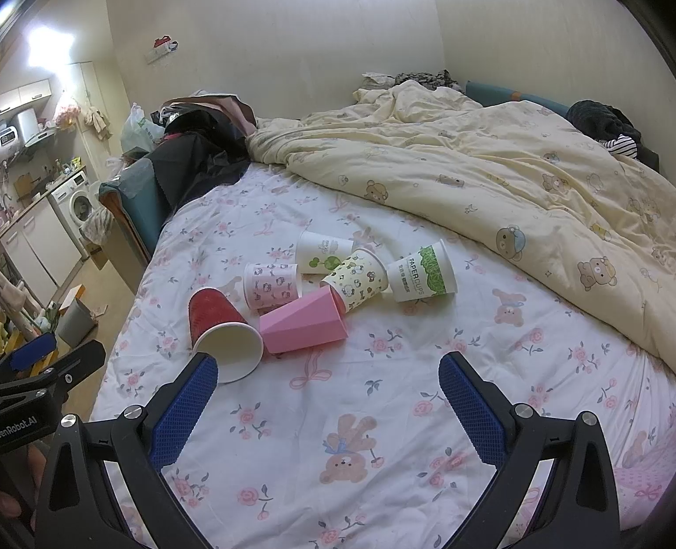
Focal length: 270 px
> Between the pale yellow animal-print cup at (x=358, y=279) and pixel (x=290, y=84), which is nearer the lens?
the pale yellow animal-print cup at (x=358, y=279)
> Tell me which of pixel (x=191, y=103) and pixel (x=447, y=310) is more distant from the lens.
pixel (x=191, y=103)
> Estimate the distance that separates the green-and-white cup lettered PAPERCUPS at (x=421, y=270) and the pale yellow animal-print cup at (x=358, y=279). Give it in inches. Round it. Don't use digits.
three inches
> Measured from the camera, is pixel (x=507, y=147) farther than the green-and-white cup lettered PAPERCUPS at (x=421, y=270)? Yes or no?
yes
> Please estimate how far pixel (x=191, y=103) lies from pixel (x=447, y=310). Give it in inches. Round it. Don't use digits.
fifty-six inches
